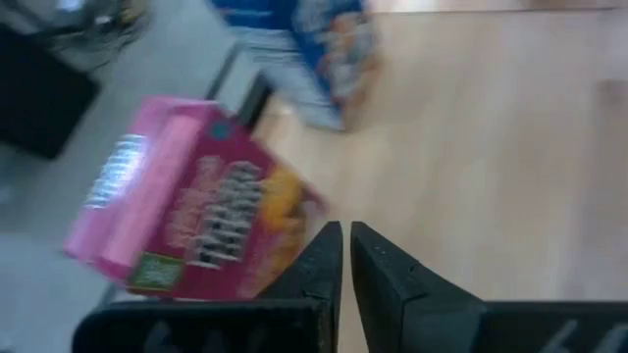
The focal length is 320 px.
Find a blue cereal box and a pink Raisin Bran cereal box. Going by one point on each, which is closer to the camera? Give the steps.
Blue cereal box: at (306, 37), depth ≈ 16.2 cm
Pink Raisin Bran cereal box: at (201, 216), depth ≈ 12.3 cm
Depths: 12.3 < 16.2
Closer: pink Raisin Bran cereal box
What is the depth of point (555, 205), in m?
0.169
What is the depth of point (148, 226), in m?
0.106
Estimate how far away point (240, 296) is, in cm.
15.5
